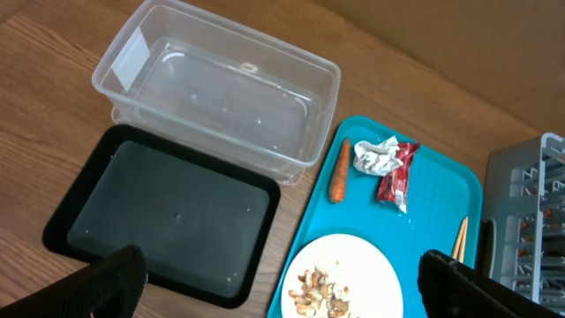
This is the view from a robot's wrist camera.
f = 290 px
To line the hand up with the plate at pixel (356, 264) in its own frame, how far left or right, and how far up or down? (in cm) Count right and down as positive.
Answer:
[11.5, 27.6]
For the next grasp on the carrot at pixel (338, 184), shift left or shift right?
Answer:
right
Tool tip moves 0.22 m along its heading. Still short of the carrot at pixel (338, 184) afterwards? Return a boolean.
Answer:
true
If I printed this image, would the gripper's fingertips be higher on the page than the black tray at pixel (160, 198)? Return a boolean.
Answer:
false
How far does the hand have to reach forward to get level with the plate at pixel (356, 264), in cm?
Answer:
26.4
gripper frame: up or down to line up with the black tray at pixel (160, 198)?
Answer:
down
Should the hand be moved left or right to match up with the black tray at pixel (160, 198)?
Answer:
left
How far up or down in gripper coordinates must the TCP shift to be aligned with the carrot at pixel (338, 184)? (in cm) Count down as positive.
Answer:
17.1
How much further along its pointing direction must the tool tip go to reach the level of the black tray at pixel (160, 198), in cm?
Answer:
28.6
